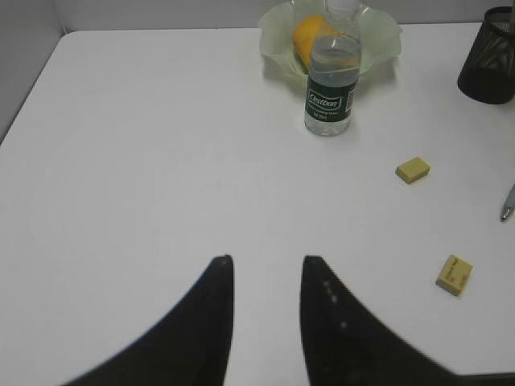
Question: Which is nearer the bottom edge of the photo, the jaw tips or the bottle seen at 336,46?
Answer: the jaw tips

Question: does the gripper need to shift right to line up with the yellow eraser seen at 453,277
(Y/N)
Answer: Y

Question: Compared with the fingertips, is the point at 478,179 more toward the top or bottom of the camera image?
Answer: top

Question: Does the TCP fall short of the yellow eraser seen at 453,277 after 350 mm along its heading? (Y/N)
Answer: N

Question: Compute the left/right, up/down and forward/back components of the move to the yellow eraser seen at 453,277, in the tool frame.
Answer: right by 6.9 in / down by 5.6 in / forward by 8.2 in

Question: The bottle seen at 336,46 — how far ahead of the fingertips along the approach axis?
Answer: approximately 13.7 in

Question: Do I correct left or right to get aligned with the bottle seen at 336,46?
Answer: right

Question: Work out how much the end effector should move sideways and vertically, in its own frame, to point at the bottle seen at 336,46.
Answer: right by 3.2 in / up by 2.1 in

